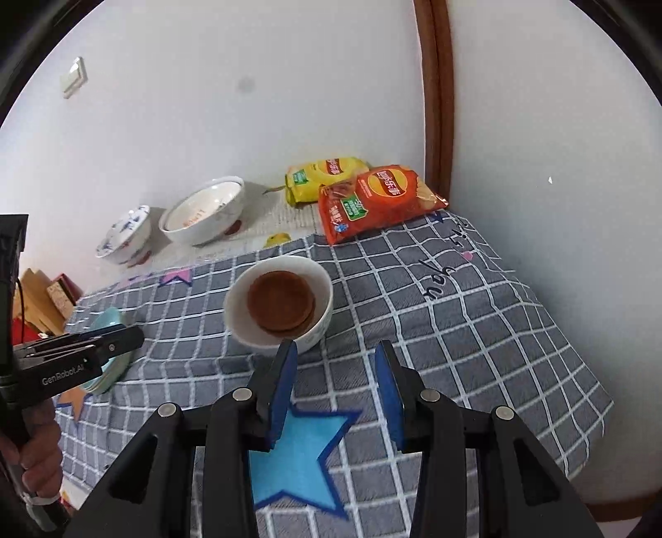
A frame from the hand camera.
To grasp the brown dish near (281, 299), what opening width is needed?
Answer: Probably around 2.9 in.
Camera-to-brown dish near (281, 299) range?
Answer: The brown dish near (281, 299) sits about 10.8 in away.
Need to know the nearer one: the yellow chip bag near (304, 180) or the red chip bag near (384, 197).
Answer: The red chip bag is the nearer one.
